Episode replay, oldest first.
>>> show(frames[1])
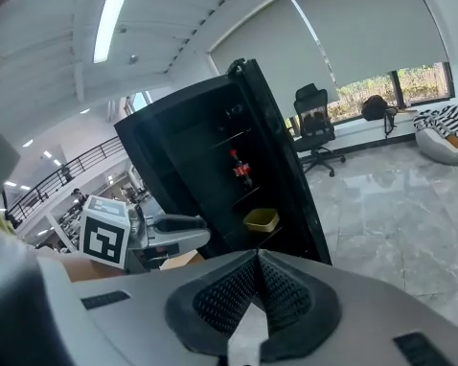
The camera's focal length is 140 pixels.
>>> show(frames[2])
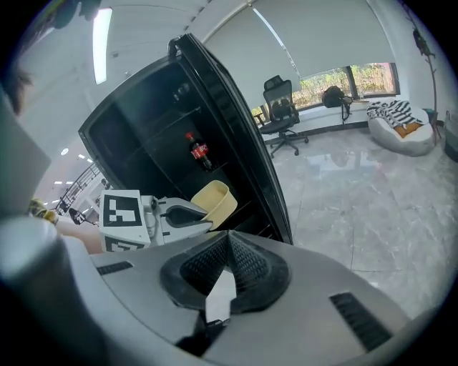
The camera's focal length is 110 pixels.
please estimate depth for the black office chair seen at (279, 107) 143.0 centimetres
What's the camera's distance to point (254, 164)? 29.3 centimetres
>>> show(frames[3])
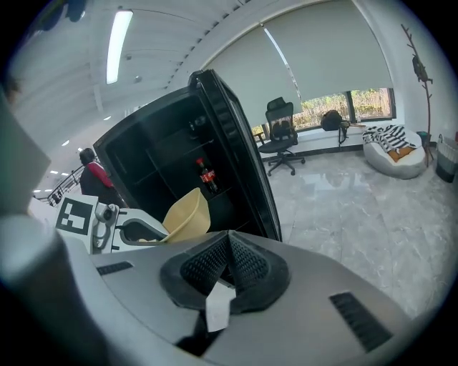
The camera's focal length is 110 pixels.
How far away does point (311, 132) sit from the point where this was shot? 153.9 centimetres
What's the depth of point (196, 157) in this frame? 41.4 centimetres
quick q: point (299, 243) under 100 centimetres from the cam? yep
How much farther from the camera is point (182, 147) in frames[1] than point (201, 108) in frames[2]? 27.8 centimetres
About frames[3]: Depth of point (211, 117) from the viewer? 27.5 centimetres
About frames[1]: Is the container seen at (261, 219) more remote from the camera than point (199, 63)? nope
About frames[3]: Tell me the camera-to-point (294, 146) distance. 172.2 centimetres
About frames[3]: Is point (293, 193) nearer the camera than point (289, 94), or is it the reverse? point (293, 193)
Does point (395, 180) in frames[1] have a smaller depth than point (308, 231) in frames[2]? nope
